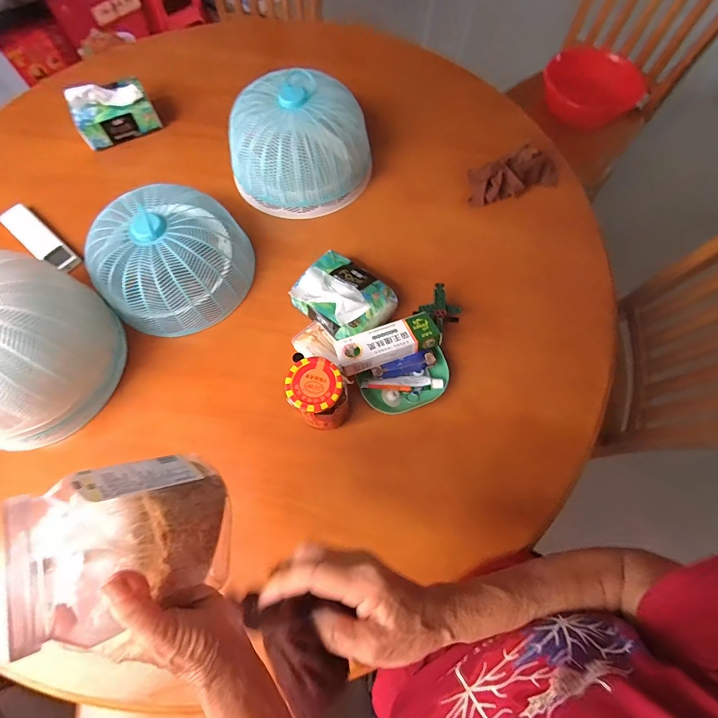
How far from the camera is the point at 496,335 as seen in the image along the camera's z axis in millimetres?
583

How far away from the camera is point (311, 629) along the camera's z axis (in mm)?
253

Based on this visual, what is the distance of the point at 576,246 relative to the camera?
0.63 m

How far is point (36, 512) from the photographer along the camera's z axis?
24.8 cm

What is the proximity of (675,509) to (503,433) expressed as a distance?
4.095 ft

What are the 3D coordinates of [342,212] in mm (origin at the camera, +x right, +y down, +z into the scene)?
(-30, -264, 700)

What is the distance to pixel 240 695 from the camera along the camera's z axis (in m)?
0.28

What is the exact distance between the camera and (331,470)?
0.52m

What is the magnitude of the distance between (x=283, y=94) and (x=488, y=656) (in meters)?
0.73

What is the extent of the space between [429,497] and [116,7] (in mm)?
2461

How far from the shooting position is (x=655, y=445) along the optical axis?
748 mm

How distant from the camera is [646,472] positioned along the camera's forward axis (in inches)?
51.97

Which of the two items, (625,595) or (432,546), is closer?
(625,595)

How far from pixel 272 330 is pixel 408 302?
218 mm

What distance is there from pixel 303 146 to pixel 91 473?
517mm

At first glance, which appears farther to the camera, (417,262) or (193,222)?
(417,262)

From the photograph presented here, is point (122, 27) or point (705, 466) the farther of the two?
point (122, 27)

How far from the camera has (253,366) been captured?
1.881 ft

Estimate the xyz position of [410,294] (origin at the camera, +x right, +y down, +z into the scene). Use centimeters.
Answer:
(8.3, -10.4, 62.2)

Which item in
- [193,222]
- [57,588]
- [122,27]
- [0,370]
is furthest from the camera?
[122,27]

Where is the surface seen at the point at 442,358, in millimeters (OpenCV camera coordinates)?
(118, 0, 551)

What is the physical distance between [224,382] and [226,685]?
365 mm

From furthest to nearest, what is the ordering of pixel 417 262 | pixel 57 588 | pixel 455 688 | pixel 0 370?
pixel 417 262 > pixel 0 370 > pixel 455 688 > pixel 57 588
